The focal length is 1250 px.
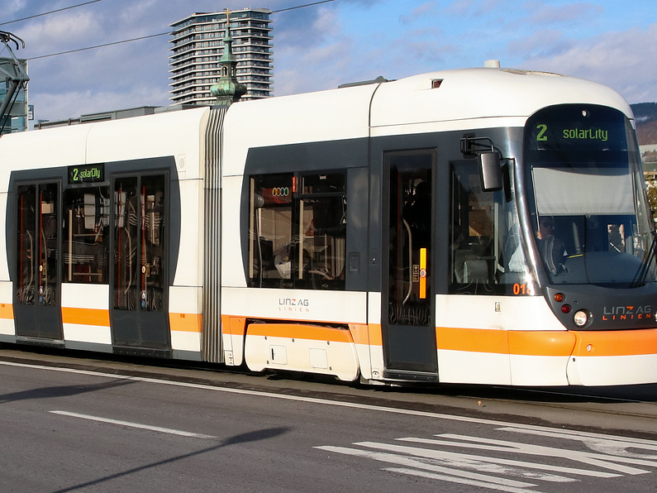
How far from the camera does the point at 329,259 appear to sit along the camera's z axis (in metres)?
15.1

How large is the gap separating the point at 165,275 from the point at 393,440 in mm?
6476

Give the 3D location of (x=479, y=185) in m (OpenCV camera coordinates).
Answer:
(1.58, -0.64, 13.56)

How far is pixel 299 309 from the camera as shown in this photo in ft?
50.6

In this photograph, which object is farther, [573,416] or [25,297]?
[25,297]

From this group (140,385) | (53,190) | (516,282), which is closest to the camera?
(516,282)

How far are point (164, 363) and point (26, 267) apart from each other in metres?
2.91

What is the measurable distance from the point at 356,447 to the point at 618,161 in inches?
191

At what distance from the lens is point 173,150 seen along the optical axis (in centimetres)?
1736

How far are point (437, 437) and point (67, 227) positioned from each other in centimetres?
910

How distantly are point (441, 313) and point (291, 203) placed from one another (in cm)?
276

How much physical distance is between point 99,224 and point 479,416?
24.6 ft

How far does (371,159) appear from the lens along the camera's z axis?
48.3 feet

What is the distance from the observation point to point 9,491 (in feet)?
30.3

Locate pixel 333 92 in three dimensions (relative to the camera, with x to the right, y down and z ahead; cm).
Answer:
(5, -189, 1546)

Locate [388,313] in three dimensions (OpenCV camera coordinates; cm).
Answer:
(67, 75, 1437)

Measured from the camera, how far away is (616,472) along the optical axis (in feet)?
33.0

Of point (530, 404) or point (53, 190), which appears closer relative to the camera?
point (530, 404)

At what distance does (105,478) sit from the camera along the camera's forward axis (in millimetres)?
9714

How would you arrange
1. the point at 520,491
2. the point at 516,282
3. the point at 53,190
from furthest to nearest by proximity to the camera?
the point at 53,190 → the point at 516,282 → the point at 520,491

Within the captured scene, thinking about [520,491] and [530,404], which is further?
[530,404]

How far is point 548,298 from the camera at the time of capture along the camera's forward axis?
13.1 m

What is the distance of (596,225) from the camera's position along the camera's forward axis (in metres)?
13.6
